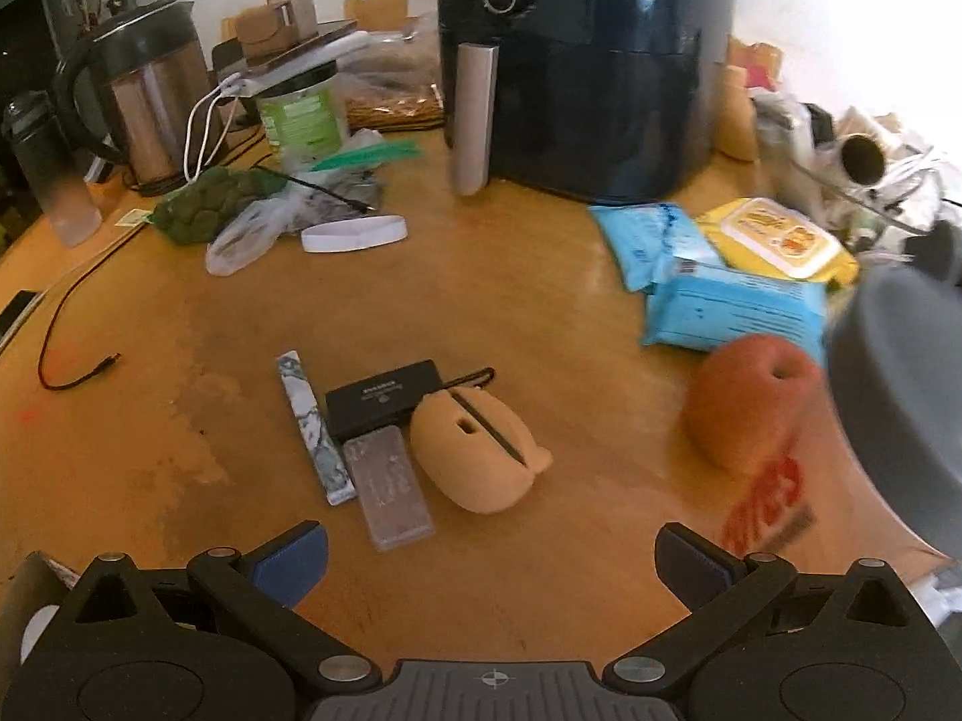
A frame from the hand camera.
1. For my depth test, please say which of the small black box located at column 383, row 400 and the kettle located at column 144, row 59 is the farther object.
The kettle.
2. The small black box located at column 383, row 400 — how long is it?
2.8 inches.
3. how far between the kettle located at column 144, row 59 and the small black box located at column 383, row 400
22.2 inches.
